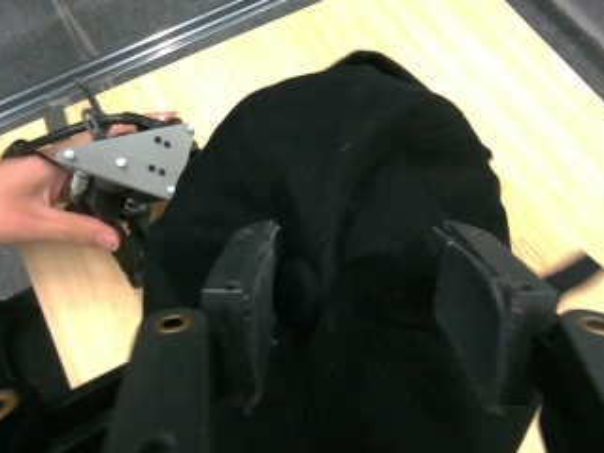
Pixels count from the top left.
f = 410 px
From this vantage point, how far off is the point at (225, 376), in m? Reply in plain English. In this image, the depth of the point at (225, 376) is roughly 0.074 metres.
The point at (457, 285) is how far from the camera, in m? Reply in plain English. The depth of the point at (457, 285) is 0.087 metres.
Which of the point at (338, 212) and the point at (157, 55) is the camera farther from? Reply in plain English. When the point at (338, 212) and the point at (157, 55) are compared by camera distance, the farther is the point at (157, 55).
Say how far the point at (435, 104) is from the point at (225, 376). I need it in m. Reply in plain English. Straight-line distance, the point at (435, 104) to the point at (225, 376): 0.106 metres.
